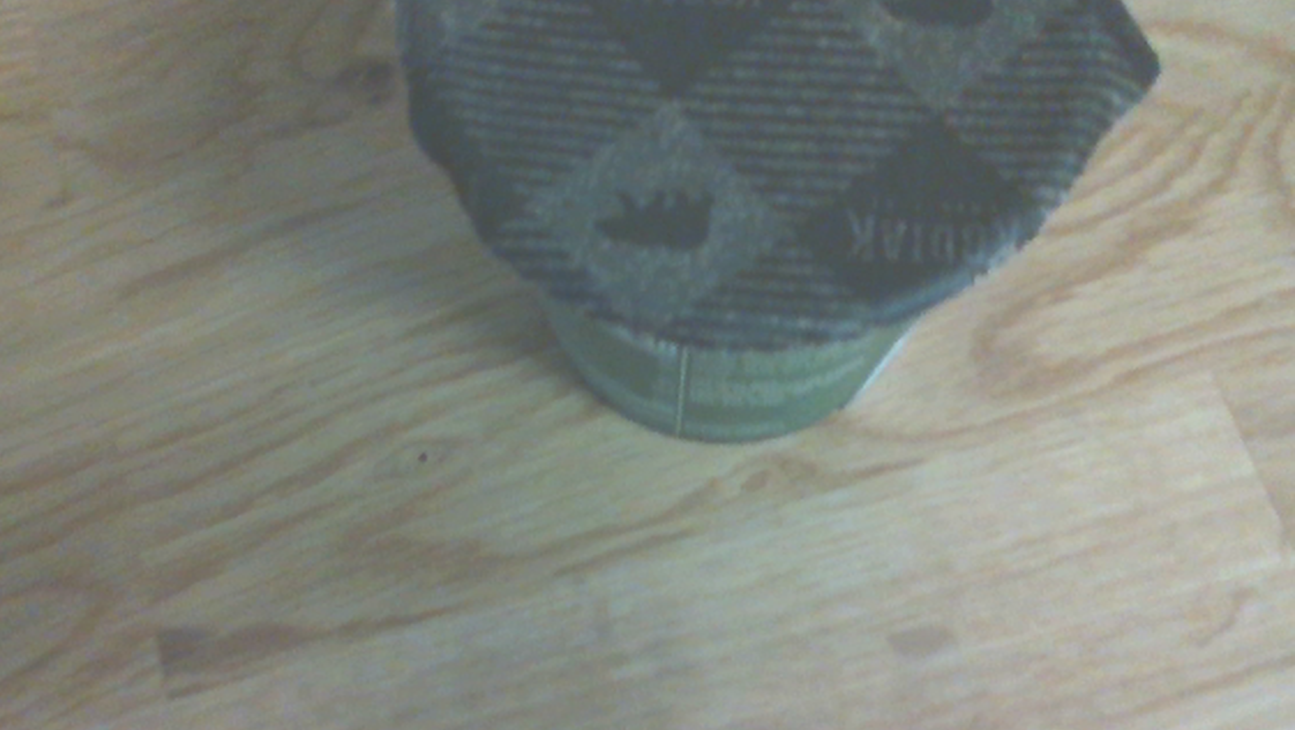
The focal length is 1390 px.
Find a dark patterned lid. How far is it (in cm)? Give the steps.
Location: (749, 123)
Endpoints: (414, 123), (1113, 123)
Size in the image = 1113 − 414 = 699 px
Actual size ≈ 10.0 cm
Distance from the camera = focal length × actual size / size in the image = 1390 × 10.0 / 699 = 19.9 cm
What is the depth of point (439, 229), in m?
0.280
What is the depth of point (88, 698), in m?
0.254
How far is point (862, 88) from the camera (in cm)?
20.1
